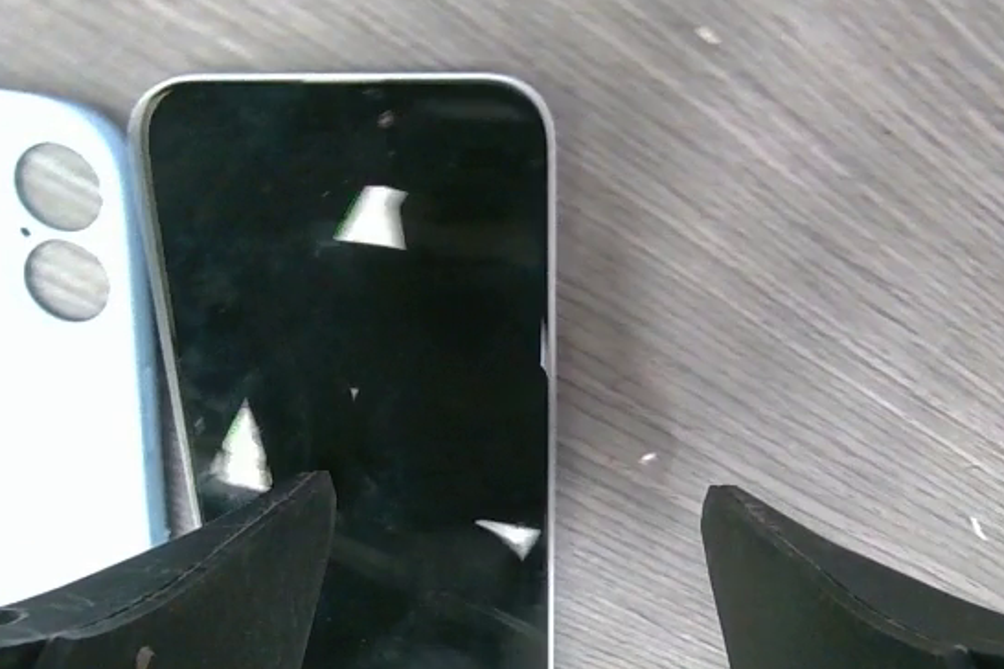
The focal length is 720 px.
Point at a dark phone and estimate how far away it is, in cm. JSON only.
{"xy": [353, 226], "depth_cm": 14.0}
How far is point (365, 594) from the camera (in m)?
0.165
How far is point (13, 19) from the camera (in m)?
0.127
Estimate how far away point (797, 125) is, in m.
0.152
